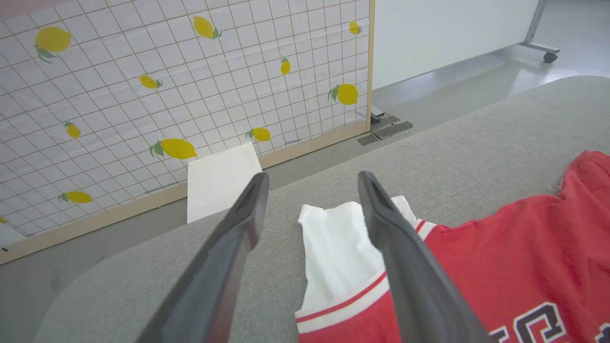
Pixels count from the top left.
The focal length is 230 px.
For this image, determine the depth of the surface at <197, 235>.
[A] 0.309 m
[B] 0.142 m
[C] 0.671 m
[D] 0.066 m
[A]
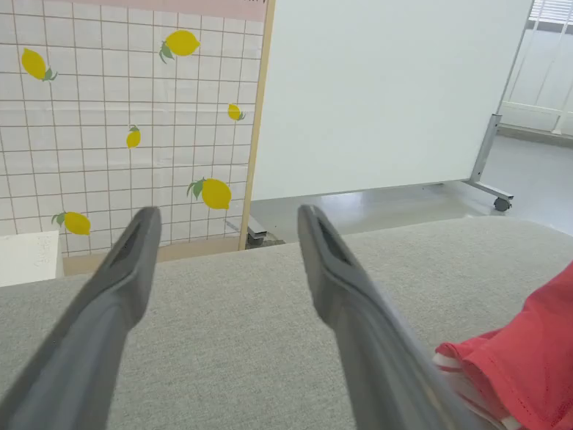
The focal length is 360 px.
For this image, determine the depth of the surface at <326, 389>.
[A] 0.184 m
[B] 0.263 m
[B]
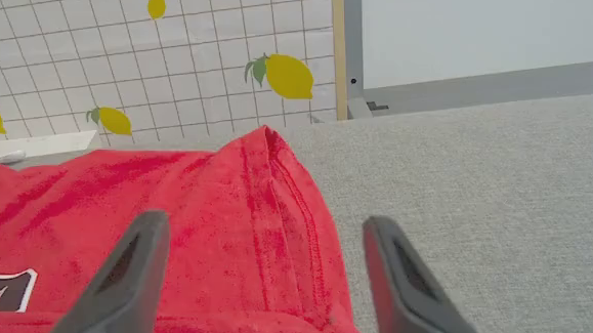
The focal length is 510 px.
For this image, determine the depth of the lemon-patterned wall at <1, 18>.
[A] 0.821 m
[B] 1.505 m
[A]
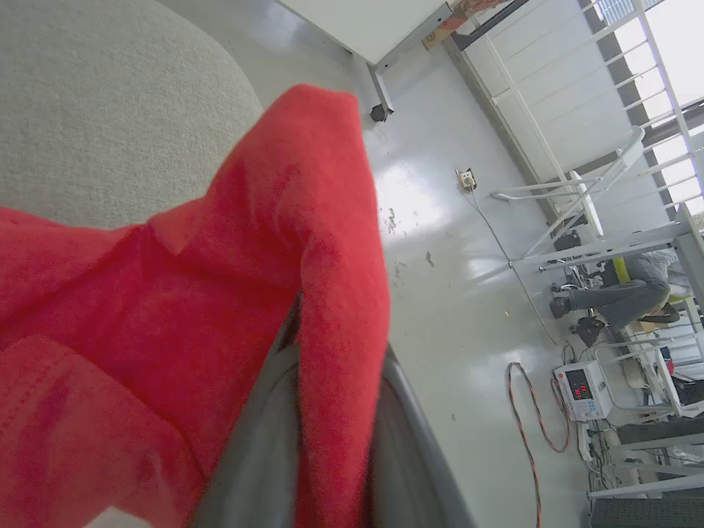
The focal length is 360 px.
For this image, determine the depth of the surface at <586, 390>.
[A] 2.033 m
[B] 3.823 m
[A]
